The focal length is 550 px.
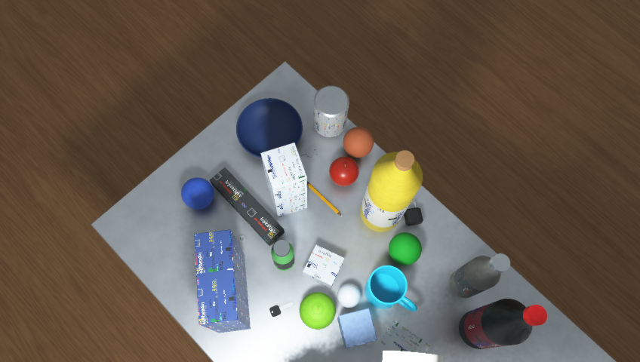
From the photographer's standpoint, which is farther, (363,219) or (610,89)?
(610,89)

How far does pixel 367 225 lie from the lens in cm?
115.6

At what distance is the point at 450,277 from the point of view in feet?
3.69

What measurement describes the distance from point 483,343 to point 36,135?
5.517ft

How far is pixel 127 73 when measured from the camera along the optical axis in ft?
6.70

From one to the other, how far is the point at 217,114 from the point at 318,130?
0.88 meters

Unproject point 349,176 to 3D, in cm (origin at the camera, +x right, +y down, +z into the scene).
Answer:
(6.0, -1.0, 114.2)

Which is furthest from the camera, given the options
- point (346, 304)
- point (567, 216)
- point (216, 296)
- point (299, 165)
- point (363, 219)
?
point (567, 216)

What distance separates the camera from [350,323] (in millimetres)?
1038

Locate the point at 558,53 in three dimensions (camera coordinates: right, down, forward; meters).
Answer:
(0.919, -0.492, 2.112)

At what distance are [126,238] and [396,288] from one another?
56.8cm

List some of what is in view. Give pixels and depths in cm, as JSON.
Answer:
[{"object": "pencil", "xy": [324, 198], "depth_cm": 117.3}, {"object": "bottle", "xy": [390, 190], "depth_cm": 92.9}, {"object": "plug", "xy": [413, 216], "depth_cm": 114.5}]

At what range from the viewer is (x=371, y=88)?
2044mm

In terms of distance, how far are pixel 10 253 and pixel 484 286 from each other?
1.56 metres

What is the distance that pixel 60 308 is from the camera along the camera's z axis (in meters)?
1.76

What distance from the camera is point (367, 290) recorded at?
3.479 ft

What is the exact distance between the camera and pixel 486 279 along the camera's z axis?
96.4 cm

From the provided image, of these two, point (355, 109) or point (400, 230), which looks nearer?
point (400, 230)
